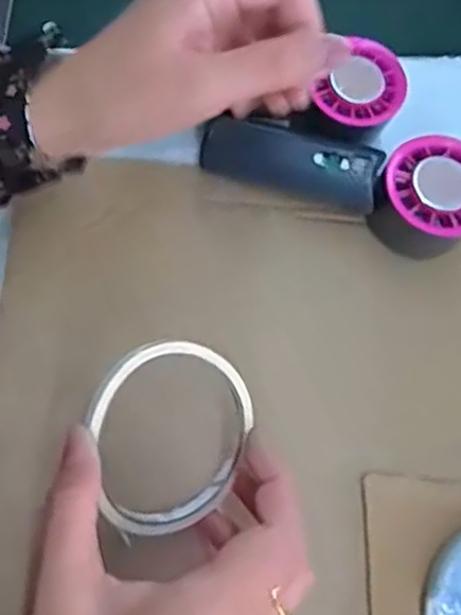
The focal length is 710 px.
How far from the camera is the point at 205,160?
42.0cm

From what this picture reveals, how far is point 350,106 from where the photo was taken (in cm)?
40.1

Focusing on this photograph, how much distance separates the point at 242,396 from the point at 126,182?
0.146m

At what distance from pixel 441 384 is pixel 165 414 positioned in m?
0.152

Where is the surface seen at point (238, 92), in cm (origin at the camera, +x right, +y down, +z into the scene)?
(0.4, -9.0, 28.9)

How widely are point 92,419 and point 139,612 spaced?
7.5cm

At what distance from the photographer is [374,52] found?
40.8 cm

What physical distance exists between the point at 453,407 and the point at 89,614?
0.725ft

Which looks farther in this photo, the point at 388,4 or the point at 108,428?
the point at 388,4

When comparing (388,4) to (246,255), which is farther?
(388,4)

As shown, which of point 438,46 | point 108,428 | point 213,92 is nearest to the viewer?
point 213,92

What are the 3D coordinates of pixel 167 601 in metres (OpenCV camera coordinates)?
(-0.026, 0.108, 0.298)

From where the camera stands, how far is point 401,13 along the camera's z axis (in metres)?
0.478

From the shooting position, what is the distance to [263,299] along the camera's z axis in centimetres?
43.1

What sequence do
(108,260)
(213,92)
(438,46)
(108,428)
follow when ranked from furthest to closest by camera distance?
(438,46), (108,260), (108,428), (213,92)

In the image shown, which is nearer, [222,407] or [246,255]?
[222,407]

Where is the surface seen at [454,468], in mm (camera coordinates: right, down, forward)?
(111, 77, 409)

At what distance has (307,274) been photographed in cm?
43.1

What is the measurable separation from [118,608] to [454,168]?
26.6cm

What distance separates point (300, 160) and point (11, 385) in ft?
0.689

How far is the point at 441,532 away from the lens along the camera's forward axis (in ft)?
1.315

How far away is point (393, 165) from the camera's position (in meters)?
0.397

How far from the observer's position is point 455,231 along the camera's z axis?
388 millimetres
